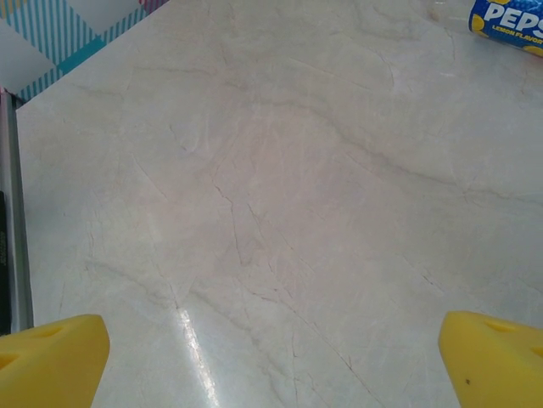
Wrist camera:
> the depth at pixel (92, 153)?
About 40.6 cm.
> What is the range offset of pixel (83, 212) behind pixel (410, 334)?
It's 14.9 cm farther away.
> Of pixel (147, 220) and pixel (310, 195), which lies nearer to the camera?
Pixel (310, 195), it seems.
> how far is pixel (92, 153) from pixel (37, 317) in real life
My estimate is 19.2 cm.
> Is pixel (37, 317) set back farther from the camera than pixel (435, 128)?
yes
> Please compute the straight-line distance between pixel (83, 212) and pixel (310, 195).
About 25.6 cm.
